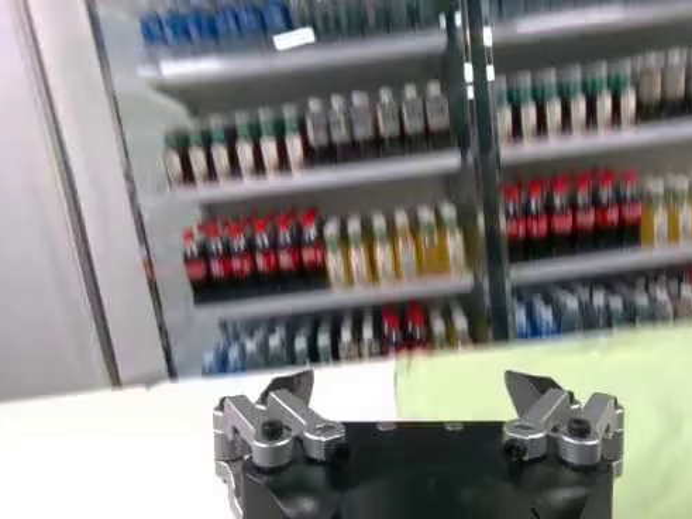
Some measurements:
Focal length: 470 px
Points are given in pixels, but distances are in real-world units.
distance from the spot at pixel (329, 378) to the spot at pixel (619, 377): 0.32 metres
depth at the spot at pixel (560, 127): 1.20 metres
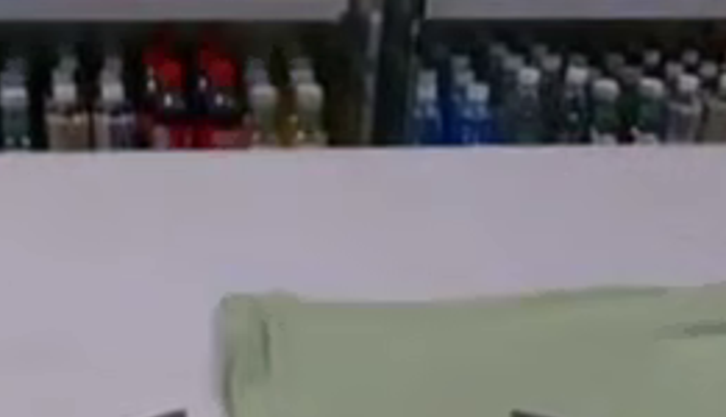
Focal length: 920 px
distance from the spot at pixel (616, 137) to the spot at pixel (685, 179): 0.90 metres
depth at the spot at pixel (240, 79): 1.39 metres
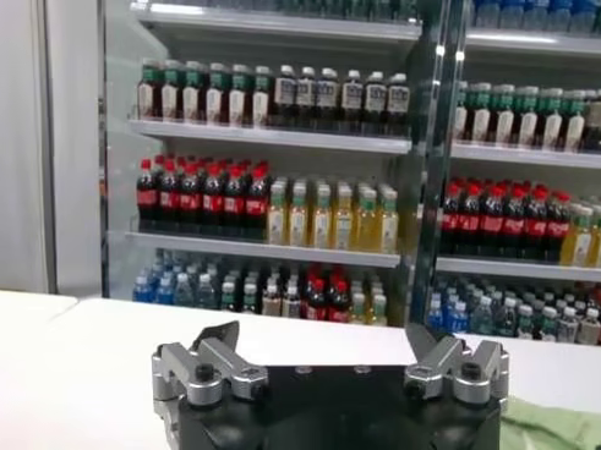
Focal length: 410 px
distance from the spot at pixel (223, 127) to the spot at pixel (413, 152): 0.59 metres
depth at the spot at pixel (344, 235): 1.30 metres
